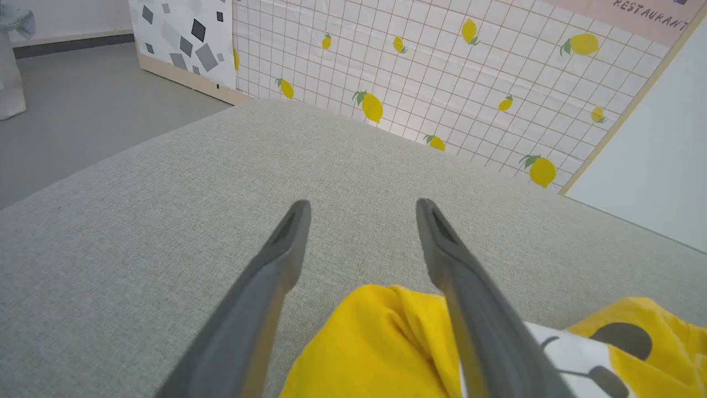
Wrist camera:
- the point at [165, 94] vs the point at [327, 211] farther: point at [165, 94]
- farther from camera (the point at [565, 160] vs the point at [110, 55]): point at [110, 55]
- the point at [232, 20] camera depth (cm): 93.6
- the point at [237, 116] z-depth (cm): 37.7
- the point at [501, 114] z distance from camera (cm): 79.9
